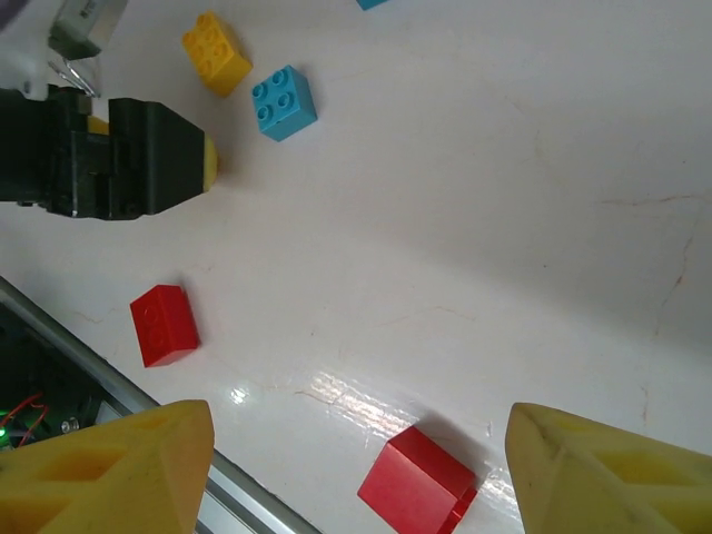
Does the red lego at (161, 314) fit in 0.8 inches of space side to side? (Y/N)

N

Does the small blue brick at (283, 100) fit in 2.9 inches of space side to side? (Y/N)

Y

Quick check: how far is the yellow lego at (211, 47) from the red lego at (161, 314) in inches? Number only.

7.2

